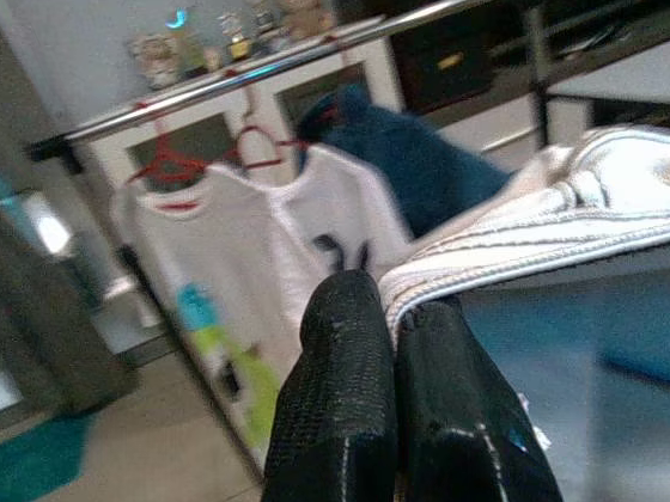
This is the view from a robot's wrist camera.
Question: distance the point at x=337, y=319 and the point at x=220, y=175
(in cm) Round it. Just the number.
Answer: 54

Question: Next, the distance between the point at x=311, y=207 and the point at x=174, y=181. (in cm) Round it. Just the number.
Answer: 19

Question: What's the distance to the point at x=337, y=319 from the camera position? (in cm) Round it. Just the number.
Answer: 7

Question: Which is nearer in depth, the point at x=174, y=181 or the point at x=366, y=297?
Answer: point at x=366, y=297

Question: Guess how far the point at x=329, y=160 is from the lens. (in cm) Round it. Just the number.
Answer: 60

